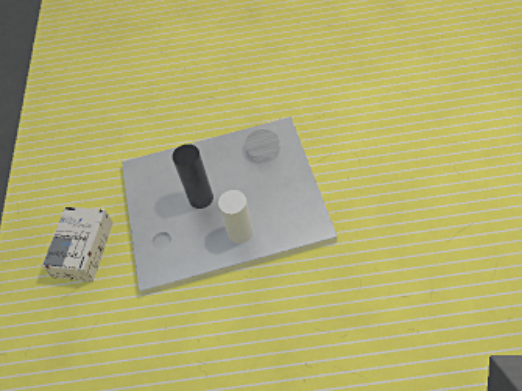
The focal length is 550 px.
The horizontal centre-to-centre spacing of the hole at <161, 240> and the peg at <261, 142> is 11.2 centimeters.
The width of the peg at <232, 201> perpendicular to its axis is 1.9 centimeters.
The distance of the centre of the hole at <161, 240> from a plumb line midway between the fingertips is 19.8 centimeters.
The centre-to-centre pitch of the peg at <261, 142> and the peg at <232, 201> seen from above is 7.9 centimeters.
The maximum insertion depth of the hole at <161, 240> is 0.4 centimeters.
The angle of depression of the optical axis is 57°.
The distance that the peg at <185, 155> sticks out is 5.7 centimeters.
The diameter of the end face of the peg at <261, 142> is 2.8 centimeters.
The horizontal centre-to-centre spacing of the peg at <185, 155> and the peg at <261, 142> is 6.7 centimeters.
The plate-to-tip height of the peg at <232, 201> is 4.3 centimeters.
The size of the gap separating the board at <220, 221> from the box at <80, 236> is 1.5 centimeters.
